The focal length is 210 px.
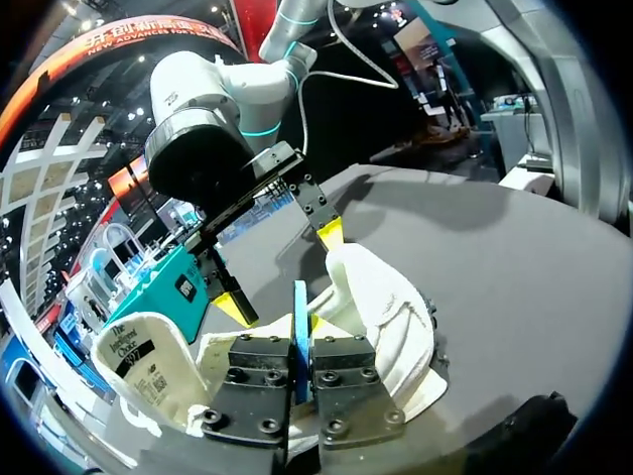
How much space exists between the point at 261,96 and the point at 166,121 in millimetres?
197

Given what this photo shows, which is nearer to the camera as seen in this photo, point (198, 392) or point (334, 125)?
point (198, 392)

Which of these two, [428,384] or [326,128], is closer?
[428,384]

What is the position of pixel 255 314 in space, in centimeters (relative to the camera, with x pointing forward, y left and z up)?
(17.1, 5.2, -6.6)

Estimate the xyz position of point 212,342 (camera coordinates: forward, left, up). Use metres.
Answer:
(0.109, 0.064, -0.065)

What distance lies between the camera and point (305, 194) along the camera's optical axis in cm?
15.9

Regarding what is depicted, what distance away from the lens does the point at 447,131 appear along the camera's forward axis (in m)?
2.75

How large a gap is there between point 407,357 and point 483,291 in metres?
0.12

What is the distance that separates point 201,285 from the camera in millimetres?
461

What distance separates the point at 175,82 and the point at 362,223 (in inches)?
14.93

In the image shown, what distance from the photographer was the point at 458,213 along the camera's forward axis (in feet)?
0.86

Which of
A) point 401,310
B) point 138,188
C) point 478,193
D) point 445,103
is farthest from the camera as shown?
point 138,188

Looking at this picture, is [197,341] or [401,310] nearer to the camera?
[401,310]

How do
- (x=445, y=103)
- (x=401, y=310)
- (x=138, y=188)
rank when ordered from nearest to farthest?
(x=401, y=310), (x=445, y=103), (x=138, y=188)

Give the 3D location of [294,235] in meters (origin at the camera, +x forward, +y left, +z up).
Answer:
(0.533, 0.054, 0.005)

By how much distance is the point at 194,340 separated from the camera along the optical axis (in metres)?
0.33

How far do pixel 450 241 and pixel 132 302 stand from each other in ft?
1.74

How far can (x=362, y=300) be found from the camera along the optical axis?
93mm

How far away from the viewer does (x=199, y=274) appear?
18.80 inches

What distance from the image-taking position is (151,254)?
3601 millimetres

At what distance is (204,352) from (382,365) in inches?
4.13

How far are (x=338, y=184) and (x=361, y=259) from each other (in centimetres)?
68.1

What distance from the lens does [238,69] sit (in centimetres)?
22.9
